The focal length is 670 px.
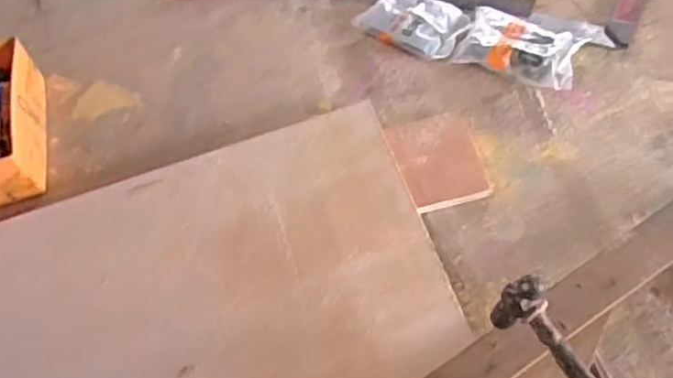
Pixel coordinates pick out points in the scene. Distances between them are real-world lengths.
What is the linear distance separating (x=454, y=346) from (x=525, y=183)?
10.05 inches

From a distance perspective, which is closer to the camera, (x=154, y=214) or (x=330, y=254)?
(x=330, y=254)

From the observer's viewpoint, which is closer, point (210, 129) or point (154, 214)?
point (154, 214)

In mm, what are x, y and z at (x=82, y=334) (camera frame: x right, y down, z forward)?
(-274, 160, 750)

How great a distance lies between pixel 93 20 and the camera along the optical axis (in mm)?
1171

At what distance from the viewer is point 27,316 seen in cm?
76.5

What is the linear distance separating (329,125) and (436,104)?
152 millimetres

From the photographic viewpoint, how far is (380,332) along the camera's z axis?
684mm

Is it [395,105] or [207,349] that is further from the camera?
[395,105]

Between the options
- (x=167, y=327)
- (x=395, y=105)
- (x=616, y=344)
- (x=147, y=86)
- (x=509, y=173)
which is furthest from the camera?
(x=147, y=86)

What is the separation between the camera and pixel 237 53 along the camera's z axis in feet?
3.428

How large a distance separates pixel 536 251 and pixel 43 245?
22.79 inches

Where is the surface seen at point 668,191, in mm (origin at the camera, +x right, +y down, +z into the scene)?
(401, 3, 772)

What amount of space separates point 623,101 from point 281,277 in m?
0.505

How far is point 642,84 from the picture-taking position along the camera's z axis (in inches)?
34.69

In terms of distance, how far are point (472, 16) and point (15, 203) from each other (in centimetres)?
68.5

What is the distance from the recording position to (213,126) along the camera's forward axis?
3.197 feet

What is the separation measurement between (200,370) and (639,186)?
21.55 inches

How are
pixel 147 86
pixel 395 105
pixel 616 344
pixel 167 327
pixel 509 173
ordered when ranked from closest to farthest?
pixel 616 344, pixel 167 327, pixel 509 173, pixel 395 105, pixel 147 86

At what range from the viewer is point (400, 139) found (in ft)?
2.858

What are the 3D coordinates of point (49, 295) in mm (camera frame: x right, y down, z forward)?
(-318, 120, 778)

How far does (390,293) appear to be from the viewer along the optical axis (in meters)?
0.713

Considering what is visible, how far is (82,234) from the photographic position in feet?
2.736
